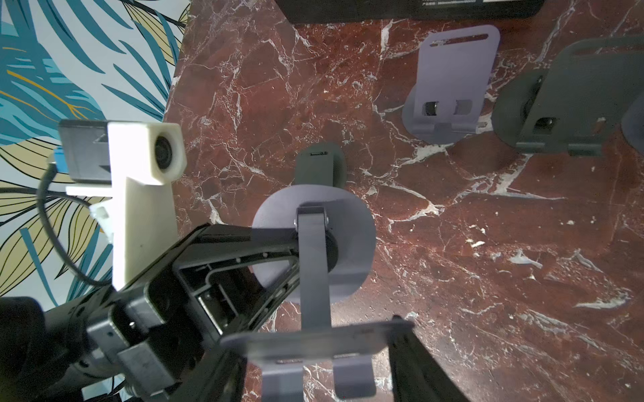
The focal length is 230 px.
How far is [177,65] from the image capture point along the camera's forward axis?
0.511m

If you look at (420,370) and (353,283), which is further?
(353,283)

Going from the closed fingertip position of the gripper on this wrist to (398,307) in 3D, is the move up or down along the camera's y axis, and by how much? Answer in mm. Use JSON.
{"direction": "down", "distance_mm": 70}

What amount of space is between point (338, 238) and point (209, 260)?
7.8 centimetres

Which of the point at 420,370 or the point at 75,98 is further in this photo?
the point at 75,98

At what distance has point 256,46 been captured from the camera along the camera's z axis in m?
0.417

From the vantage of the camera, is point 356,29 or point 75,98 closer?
point 356,29

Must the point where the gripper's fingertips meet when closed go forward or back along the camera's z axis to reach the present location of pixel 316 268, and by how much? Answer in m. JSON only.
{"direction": "forward", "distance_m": 0.027}

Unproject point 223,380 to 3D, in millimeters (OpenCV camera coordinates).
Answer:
(-30, 55, 73)

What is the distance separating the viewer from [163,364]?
0.108 m

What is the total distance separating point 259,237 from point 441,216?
0.215m

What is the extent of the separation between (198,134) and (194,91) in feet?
0.310

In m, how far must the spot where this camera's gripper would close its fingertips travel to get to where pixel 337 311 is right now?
0.221

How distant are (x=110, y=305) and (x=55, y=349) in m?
0.072

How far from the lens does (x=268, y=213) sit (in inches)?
5.79

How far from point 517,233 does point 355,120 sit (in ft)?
0.722

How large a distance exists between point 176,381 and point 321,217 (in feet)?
0.346

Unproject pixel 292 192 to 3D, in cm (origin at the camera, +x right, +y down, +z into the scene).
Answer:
(-1.5, -0.3, 14.4)

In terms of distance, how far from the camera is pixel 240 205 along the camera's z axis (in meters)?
0.386

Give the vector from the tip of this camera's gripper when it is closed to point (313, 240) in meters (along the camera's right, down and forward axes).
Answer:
(-0.002, -0.029, 0.032)

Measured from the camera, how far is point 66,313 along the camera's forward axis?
0.473ft

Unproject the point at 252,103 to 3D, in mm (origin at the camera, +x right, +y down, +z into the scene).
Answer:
(-114, -157, 403)

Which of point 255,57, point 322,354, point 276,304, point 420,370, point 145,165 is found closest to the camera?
point 420,370

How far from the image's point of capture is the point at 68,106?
428 millimetres

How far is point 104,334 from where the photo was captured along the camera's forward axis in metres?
0.101

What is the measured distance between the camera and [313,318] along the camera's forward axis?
112mm

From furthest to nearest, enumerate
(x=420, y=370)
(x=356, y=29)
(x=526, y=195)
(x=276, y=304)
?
(x=356, y=29), (x=526, y=195), (x=276, y=304), (x=420, y=370)
